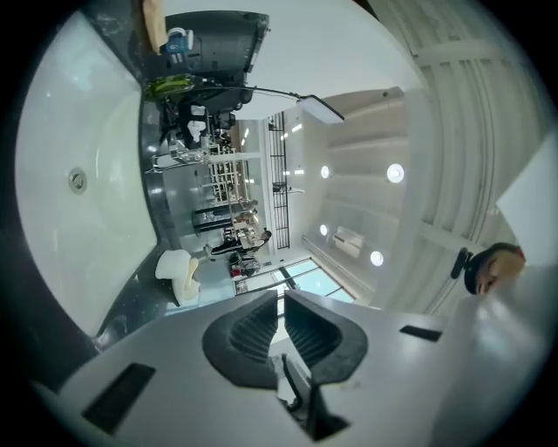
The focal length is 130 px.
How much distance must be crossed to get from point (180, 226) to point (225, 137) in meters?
5.670

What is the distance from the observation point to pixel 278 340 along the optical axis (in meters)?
3.302

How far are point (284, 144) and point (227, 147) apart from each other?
2.726 m

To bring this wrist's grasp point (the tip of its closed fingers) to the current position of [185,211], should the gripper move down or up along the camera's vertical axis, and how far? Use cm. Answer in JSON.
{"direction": "up", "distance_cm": 27.4}

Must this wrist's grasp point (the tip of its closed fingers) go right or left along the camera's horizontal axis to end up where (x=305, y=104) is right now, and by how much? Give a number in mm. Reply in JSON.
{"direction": "right", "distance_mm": 204}

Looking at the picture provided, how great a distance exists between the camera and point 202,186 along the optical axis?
10.629ft

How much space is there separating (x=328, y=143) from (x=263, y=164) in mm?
3351

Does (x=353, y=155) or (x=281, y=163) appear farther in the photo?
(x=281, y=163)

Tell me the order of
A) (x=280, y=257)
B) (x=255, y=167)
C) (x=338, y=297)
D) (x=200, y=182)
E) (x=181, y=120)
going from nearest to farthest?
(x=181, y=120) → (x=200, y=182) → (x=338, y=297) → (x=255, y=167) → (x=280, y=257)

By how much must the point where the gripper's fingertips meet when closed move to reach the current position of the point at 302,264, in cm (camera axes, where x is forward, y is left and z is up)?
(660.0, -109.1, -203.3)

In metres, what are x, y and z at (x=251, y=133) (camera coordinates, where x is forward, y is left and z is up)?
(5.241, 1.394, 4.180)

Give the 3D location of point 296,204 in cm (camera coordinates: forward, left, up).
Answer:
(696.4, -74.8, 105.7)

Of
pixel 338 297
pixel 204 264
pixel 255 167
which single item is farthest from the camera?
pixel 255 167

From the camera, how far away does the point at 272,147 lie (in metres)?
5.592

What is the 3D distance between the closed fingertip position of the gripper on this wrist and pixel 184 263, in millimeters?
312

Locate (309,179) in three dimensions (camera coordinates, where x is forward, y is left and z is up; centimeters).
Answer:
(641.4, -141.7, 229.1)

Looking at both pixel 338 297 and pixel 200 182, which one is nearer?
pixel 200 182

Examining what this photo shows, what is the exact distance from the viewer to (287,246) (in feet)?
25.746

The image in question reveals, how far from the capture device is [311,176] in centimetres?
635.9

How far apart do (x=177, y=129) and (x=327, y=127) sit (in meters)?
6.579

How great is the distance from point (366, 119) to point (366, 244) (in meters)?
5.036

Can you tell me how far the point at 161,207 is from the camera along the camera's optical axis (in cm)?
33.4

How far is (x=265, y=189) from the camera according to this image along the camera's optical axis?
6.100 metres

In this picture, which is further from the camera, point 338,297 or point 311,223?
point 311,223

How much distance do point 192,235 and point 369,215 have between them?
580.3 cm

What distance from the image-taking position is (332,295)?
4.816 m

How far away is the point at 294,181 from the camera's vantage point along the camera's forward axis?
21.085 feet
